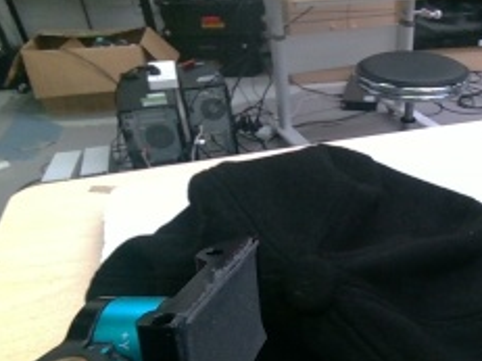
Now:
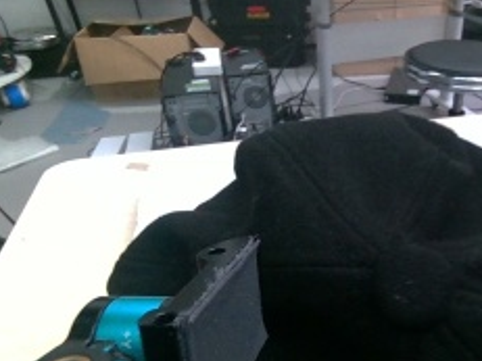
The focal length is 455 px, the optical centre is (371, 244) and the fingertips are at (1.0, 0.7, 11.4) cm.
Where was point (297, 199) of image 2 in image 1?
[232, 226]
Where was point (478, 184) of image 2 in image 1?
[388, 202]
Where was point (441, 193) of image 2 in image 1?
[349, 213]
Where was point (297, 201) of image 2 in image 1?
[232, 228]
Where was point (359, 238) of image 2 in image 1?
[276, 254]
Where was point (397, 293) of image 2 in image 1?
[297, 290]
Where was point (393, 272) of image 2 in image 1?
[296, 276]
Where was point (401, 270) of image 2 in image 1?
[301, 274]
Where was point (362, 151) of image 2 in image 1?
[285, 184]
